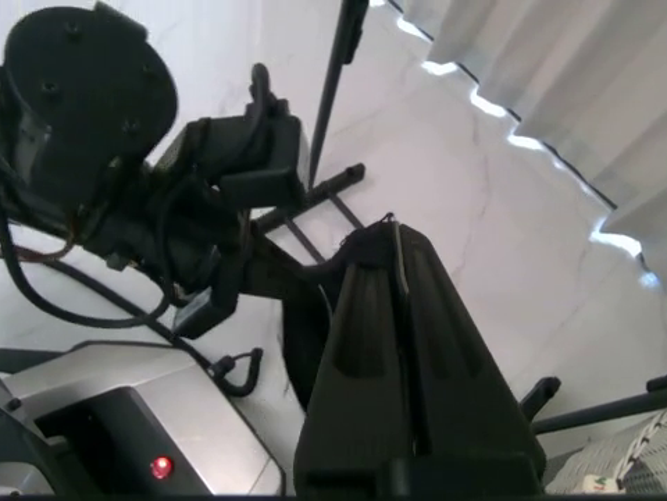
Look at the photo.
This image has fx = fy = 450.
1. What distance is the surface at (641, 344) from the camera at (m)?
Around 1.162 metres.
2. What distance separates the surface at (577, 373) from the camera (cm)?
Maybe 109.3 centimetres.
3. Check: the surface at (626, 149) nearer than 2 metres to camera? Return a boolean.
true
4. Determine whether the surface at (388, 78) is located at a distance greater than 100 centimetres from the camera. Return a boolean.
true
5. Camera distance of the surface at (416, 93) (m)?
I'd estimate 1.406 metres.
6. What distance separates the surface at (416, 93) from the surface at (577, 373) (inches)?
Around 36.7 inches.
